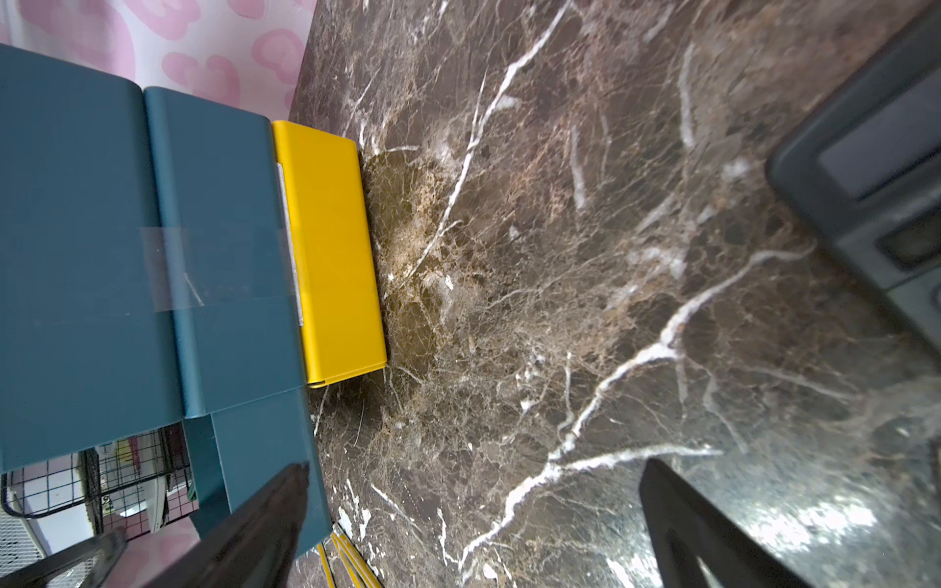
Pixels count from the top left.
the yellow lowest drawer camera depth	0.277 m
true distance the yellow lowest drawer @ column 331, row 255 to the dark-teal drawer cabinet @ column 76, row 255	0.139 m
the yellow lowest drawer width (real)	0.068 m
the yellow lowest drawer longest visible dimension	0.204 m
